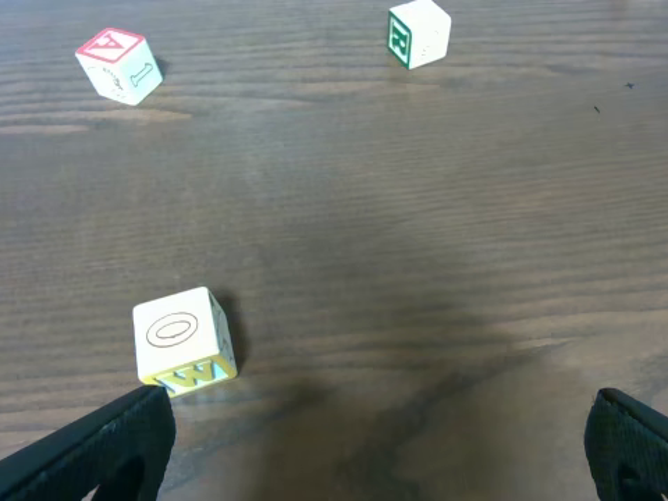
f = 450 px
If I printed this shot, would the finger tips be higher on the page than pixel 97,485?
Yes.
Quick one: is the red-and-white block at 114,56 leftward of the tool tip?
Yes.
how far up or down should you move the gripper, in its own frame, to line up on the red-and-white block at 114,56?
Up 60 millimetres.
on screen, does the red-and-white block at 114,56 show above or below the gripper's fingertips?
Above.
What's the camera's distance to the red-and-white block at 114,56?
262 millimetres.
